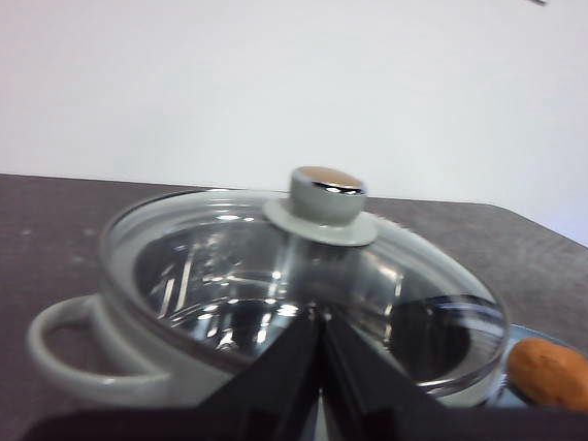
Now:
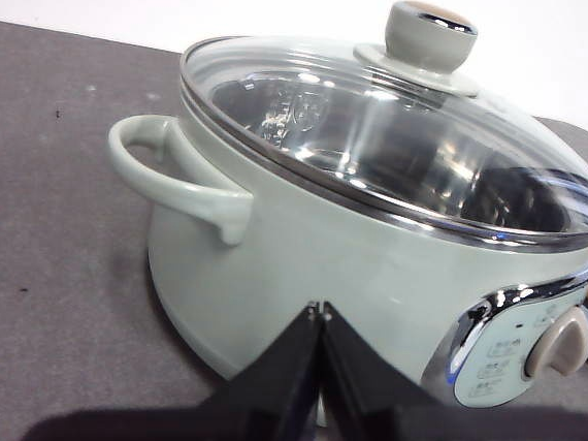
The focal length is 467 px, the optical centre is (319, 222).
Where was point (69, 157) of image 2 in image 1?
[0, 314]
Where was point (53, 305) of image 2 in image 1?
out of view
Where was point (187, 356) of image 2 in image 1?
out of view
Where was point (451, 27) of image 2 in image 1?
[342, 192]
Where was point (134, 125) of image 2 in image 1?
[55, 314]
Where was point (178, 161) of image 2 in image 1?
[99, 344]
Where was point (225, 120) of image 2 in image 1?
[140, 304]
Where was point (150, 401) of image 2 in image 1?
out of view
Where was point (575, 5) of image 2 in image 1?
[479, 105]
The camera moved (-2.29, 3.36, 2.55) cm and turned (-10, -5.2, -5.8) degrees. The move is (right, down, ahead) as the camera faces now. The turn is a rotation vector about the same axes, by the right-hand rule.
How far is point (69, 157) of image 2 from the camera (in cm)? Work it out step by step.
Match in image 1: (0, 314)
Lens distortion: small
Without the rotation = (0, 314) rotated by (10, 5.2, 5.8) degrees = (59, 200)
Shift in y = 200 − 157 = 43 px
Pixels from centre = 200 − 222 = -22 px
Depth = (focal length × move down − pixels from centre × move ahead) / shift = (467 × 3.36 − (-22) × 2.55) / 43 = (1569.12 − (-56.1)) / 43 = 1625.22 / 43 = 37.8 cm
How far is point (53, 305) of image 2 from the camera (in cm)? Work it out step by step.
Match in image 1: out of view, so can't triangulate
Estimated depth ≈ 26.3 cm
